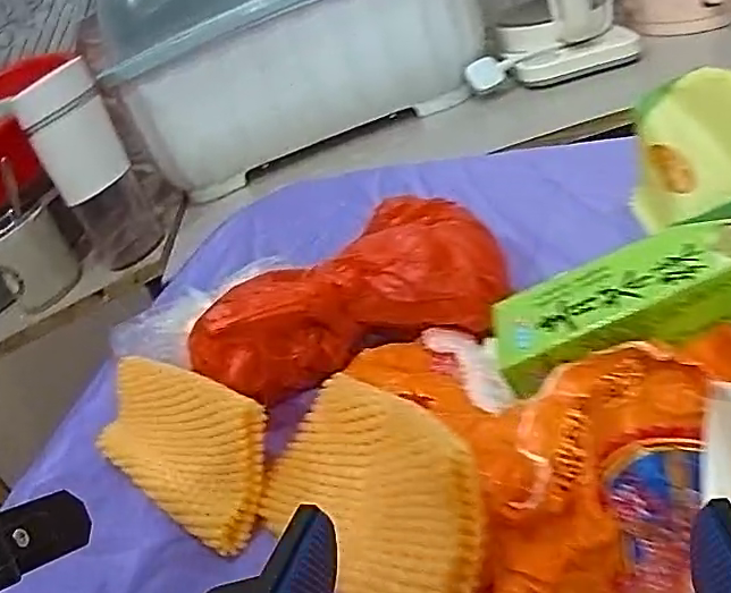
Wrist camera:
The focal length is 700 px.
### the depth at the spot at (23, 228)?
65.5 cm

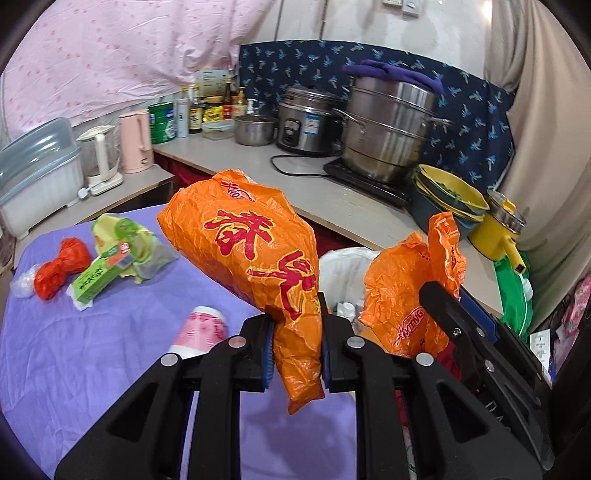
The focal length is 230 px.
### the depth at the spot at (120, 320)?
26.4 cm

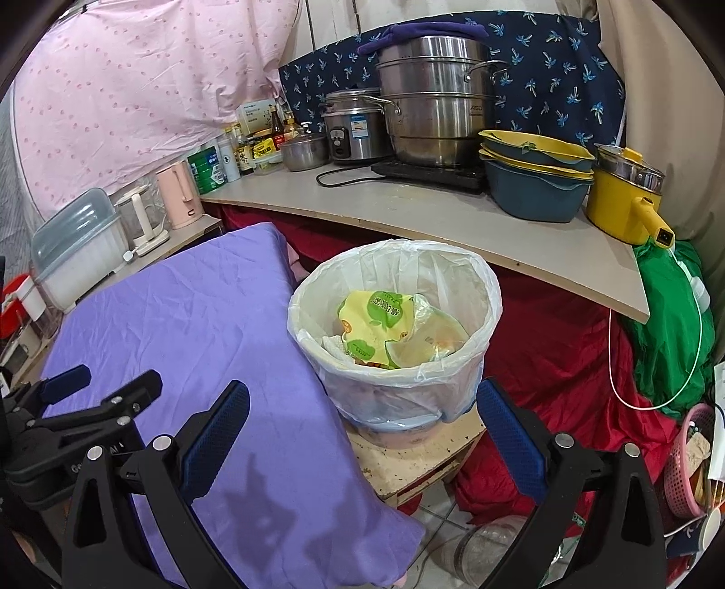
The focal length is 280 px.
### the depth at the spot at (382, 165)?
62.3 cm

